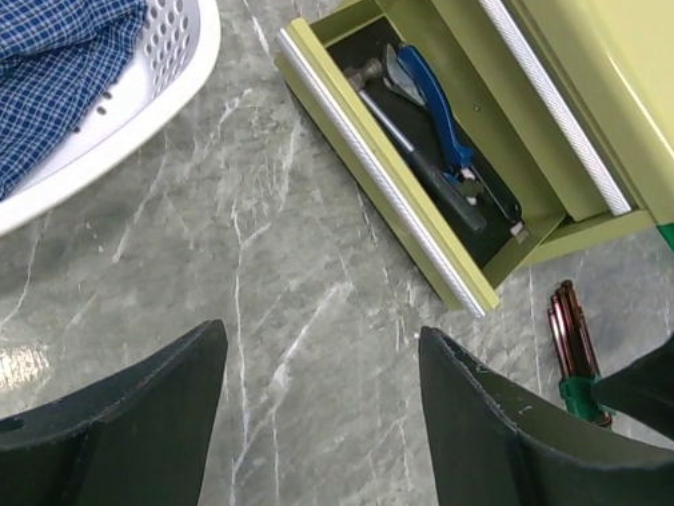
Q: Find how much deeper the spot at pixel (x=295, y=63) is than the spot at pixel (x=32, y=305) in this image. Reply in plain English.
A: 0.064 metres more distance.
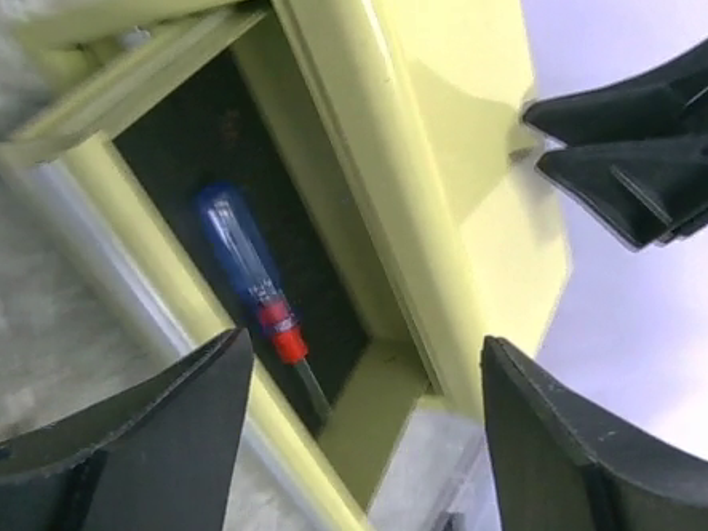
Q: Find how much deeper the spot at pixel (x=389, y=517) is than the spot at pixel (x=477, y=395) in this image. Reply in plain English.
A: 0.275 metres more distance.
